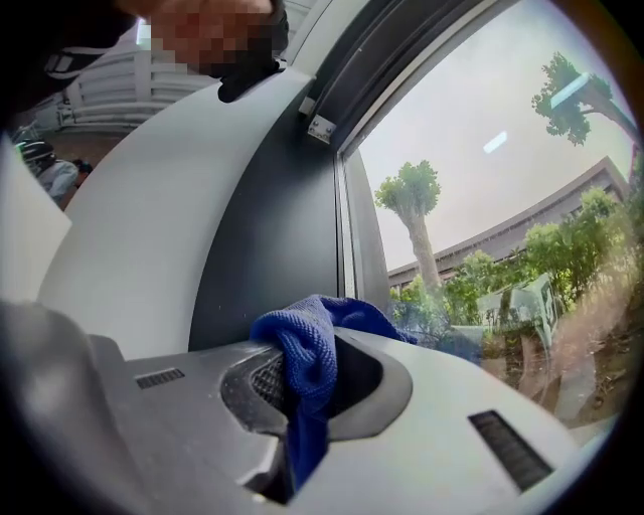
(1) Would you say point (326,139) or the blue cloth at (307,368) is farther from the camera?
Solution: point (326,139)
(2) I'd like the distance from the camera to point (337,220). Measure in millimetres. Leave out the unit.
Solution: 188
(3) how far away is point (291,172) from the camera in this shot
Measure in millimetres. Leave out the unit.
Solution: 184
